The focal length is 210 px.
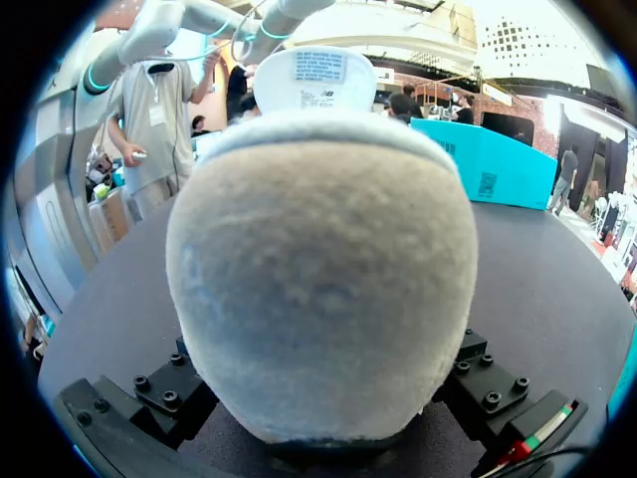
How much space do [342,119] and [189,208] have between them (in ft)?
0.13

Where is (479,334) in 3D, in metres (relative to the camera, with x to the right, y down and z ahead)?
(0.106, 0.065, 0.115)

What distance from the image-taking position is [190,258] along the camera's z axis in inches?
1.50

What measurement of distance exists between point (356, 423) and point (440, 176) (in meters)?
0.07

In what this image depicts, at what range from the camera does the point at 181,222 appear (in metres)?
0.04

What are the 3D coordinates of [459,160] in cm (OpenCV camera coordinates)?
(25.1, -16.7, 33.6)

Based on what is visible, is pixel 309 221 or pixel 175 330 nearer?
pixel 309 221

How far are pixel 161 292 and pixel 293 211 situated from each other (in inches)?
7.94

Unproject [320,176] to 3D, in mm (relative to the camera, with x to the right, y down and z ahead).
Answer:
(-2, -13, 38)

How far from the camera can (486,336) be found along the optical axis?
0.11m

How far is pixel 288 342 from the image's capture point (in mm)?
37

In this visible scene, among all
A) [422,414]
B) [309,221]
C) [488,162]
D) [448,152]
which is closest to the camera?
[309,221]

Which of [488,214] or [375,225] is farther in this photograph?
[488,214]

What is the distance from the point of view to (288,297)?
0.04 m

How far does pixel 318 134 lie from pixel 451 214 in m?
0.03

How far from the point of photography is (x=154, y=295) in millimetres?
146

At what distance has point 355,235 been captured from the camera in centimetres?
3.7

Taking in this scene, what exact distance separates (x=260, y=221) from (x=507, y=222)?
1.239 ft

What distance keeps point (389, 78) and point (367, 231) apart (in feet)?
23.04

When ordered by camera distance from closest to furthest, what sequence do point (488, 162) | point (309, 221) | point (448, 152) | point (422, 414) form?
point (309, 221) → point (422, 414) → point (488, 162) → point (448, 152)

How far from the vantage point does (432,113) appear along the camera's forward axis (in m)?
3.84

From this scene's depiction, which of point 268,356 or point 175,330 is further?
point 175,330

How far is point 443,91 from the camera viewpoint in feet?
14.04
